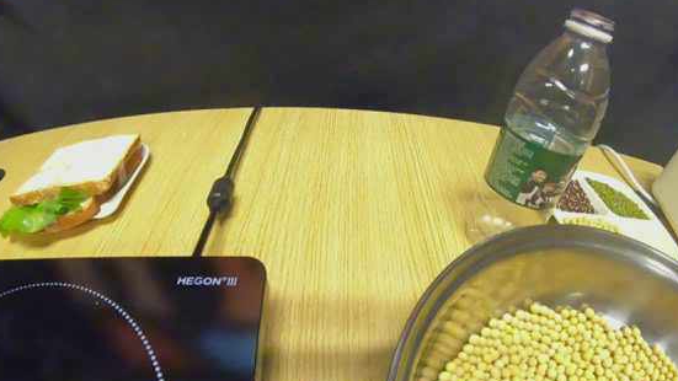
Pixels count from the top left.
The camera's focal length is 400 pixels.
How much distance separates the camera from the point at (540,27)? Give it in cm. The z-distance from the camera to the point at (540,27) is 41.4cm.
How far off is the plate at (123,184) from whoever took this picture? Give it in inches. In this image, the depth of the plate at (123,184) is roughly 13.6in.
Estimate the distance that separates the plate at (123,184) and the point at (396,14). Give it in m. The real-world distance between the plate at (123,184) and the point at (396,14) is approximately 0.368m.
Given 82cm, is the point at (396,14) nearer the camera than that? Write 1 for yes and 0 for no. 1
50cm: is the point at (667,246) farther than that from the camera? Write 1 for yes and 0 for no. 0
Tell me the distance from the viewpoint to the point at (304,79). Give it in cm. The point at (304,79) sits 50.4cm from the camera.
